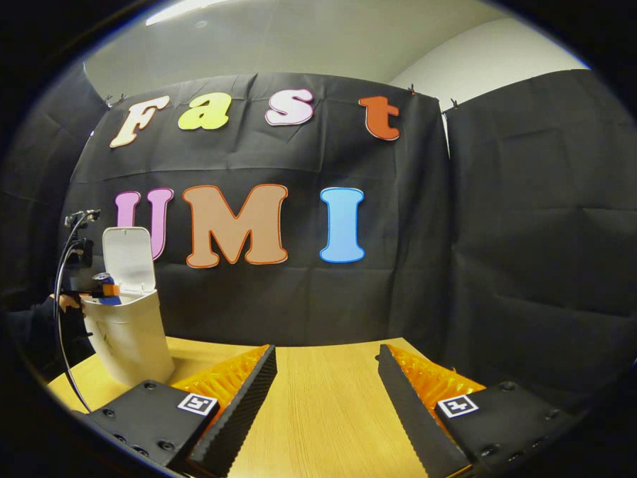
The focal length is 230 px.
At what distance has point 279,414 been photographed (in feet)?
1.136

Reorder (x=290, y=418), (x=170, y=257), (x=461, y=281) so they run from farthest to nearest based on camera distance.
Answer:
(x=461, y=281), (x=170, y=257), (x=290, y=418)

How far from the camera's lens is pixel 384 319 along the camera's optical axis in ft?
2.671

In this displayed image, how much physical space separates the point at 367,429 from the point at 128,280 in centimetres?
71.9

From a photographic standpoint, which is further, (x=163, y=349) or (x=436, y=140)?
(x=436, y=140)

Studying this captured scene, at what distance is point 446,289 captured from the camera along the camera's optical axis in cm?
86.8

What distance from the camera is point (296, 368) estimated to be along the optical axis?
0.568m

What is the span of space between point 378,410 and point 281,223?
0.686m

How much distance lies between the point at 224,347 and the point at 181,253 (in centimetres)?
40.4

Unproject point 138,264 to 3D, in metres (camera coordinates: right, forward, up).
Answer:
(-0.483, 0.485, -0.058)

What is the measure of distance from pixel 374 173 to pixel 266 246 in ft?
1.640

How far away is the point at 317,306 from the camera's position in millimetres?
783

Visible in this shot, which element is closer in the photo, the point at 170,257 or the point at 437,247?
the point at 170,257

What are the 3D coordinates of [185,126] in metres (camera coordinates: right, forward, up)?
(-0.554, 0.758, 0.548)

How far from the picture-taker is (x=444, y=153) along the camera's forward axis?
92.4cm

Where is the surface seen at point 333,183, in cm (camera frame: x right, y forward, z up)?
(5.4, 82.0, 22.9)

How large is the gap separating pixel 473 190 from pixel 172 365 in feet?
4.254

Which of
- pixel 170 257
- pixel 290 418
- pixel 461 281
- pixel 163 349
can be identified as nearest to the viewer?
pixel 290 418

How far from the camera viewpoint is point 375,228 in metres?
0.836

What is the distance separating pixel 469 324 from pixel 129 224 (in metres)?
1.439

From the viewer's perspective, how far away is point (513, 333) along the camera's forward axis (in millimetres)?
558

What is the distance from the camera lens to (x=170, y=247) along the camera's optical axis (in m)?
0.725

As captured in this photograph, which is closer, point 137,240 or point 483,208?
point 137,240
